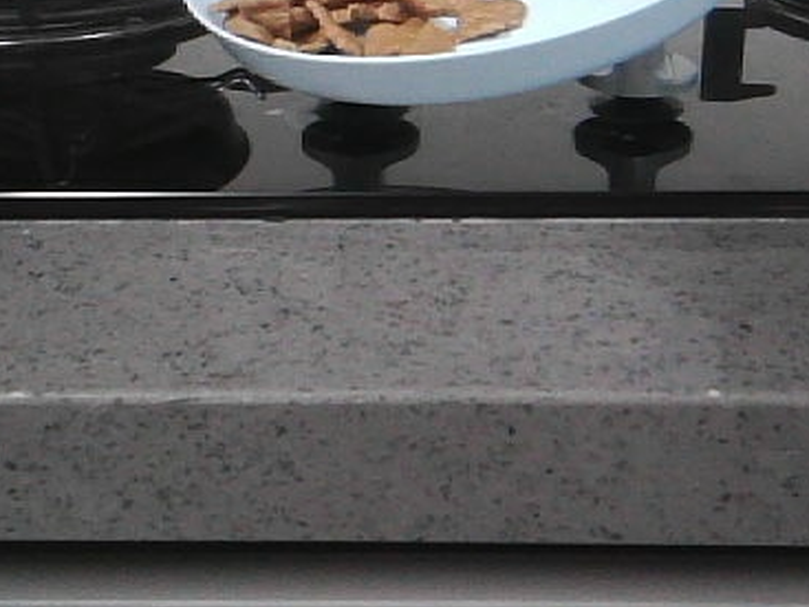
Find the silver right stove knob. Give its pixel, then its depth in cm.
(642, 76), 34.6 cm
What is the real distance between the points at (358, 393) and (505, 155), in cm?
63.4
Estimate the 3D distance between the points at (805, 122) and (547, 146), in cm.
19.9
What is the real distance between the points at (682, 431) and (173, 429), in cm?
11.1
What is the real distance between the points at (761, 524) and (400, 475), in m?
0.08
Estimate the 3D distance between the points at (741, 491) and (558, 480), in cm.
4.1
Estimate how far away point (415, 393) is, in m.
0.23
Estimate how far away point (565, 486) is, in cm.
24.1
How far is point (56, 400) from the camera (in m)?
0.23
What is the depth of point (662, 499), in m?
0.24
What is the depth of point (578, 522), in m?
0.24
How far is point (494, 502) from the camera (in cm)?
24.3
